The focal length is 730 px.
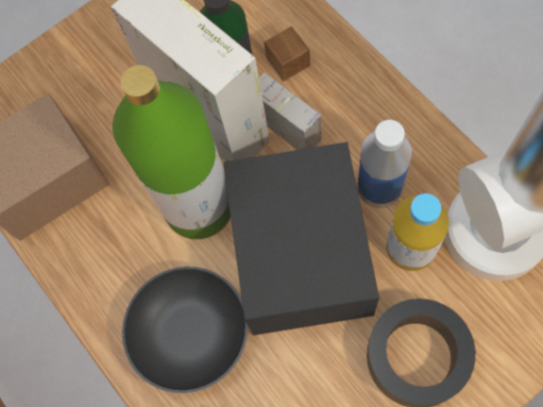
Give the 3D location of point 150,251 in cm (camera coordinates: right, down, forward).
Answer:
(-14.8, 5.9, 89.5)

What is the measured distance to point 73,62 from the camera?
996mm

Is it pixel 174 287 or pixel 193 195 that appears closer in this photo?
pixel 193 195

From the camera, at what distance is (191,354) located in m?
0.844

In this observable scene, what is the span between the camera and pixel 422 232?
759 millimetres

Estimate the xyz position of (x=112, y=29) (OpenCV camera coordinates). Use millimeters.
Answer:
(-219, -239, 1010)

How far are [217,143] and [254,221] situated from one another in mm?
132

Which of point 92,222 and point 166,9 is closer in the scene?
point 166,9

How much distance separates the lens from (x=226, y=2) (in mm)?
838

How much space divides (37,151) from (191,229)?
0.201m

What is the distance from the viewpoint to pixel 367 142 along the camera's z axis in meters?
0.794

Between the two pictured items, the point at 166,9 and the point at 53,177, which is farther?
the point at 53,177

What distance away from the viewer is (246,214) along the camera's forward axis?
0.800 m

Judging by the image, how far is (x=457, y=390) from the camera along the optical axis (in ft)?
2.516

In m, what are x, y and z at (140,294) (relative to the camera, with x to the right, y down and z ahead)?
(-0.152, 0.105, 0.846)

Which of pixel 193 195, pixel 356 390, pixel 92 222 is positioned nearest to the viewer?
pixel 193 195

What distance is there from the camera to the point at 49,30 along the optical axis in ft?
3.335

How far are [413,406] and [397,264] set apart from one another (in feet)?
0.537

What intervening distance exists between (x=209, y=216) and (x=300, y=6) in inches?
13.68

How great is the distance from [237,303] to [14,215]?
11.03 inches

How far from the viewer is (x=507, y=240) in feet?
2.327

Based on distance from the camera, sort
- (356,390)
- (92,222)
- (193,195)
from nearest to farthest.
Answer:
(193,195)
(356,390)
(92,222)

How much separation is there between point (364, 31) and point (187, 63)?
1.094 metres
